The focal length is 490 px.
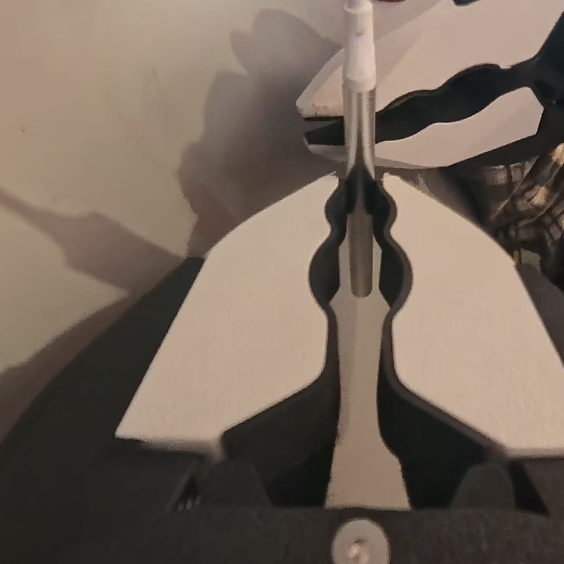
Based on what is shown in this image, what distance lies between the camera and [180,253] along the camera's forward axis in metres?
0.16

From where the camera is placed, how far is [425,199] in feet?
0.35

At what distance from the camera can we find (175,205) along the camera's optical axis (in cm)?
16.6

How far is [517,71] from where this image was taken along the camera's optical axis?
0.504 feet

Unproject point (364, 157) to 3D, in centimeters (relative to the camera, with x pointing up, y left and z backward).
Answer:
(3.3, -2.2, -12.2)

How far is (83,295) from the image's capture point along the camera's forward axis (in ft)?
0.45

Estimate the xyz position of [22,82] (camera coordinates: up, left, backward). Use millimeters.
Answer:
(54, 67, -136)

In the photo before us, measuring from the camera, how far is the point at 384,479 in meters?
0.22

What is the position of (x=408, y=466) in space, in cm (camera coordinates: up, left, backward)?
(-2.8, -2.0, -7.9)

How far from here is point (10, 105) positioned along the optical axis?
133mm

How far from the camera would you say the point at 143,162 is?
0.16m

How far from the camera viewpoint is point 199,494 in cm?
6.7
